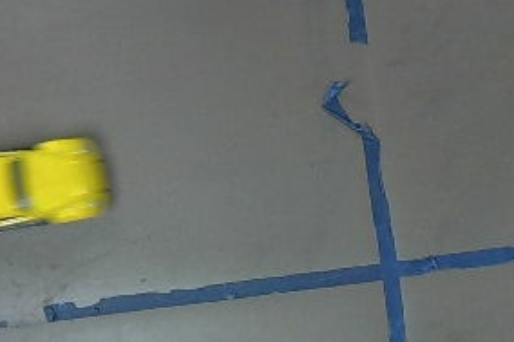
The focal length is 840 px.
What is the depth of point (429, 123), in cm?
49.3
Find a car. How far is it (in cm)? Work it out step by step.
Position in the image: (53, 183)
Endpoints: (4, 153), (14, 227)
Size in the image = sqrt((14 - 4)^2 + (227 - 153)^2) = 75 px
Physical size: about 4.3 cm
Depth = focal length * physical size / size in the image = 840 * 4.3 / 75 = 48.2 cm
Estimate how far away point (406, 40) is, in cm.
48.9
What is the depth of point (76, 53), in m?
0.50
